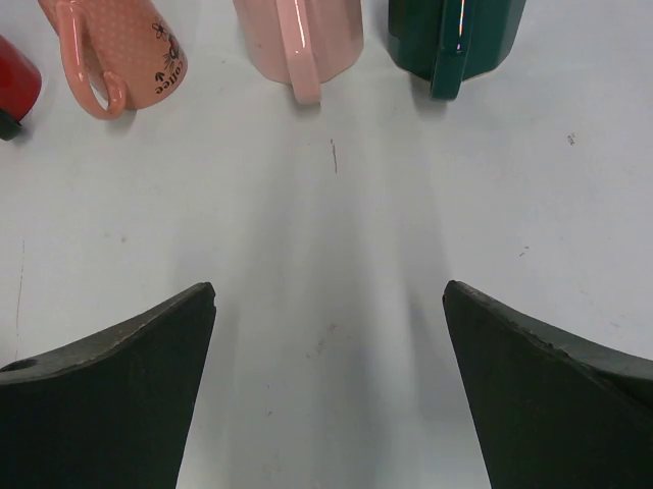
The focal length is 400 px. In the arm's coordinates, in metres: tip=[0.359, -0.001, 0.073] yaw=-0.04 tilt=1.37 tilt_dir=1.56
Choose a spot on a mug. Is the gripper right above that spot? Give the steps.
Mug: pixel (120, 48)
Where the gripper would land: (339, 325)
Error right in the picture ≈ -0.128 m
Error up in the picture ≈ 0.166 m
Picture right, in the arm's axes = (cos(yaw), sin(yaw)) = (cos(-0.04), sin(-0.04)) = (0.999, -0.040)
Picture up, in the arm's axes = (-sin(yaw), cos(yaw)) = (0.040, 0.999)
Move = error right × picture right + error up × picture up = -0.128 × (0.999, -0.040) + 0.166 × (0.040, 0.999) = (-0.121, 0.171) m
Goal = tip + move = (0.359, -0.001) + (-0.121, 0.171) = (0.238, 0.170) m
Distance to move = √((-0.121)² + 0.171²) = 0.209 m
Lined up (within 0.02 m)? 0.209 ≥ 0.02, so no
